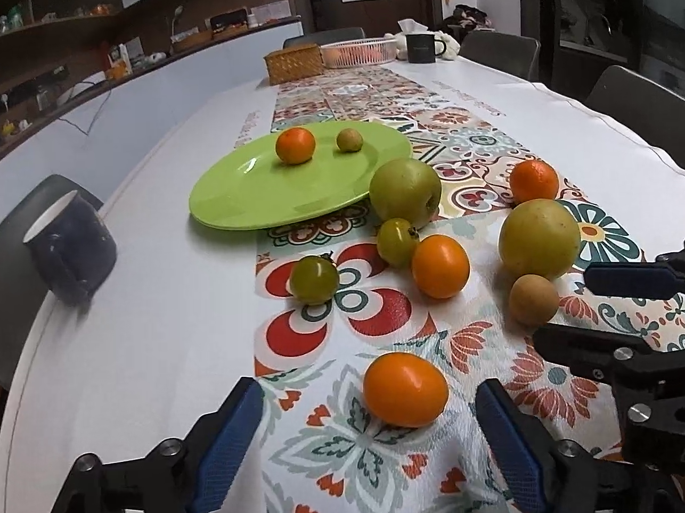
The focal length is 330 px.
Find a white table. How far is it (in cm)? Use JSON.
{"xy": [132, 360], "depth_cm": 17.4}
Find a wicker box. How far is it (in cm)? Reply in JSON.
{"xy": [295, 65], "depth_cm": 72.5}
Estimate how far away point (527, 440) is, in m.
0.07
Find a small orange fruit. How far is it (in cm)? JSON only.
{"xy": [405, 388], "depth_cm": 12.0}
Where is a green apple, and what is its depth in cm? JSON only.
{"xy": [405, 191], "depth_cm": 19.3}
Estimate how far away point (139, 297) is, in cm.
21.6
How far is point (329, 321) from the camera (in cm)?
18.0
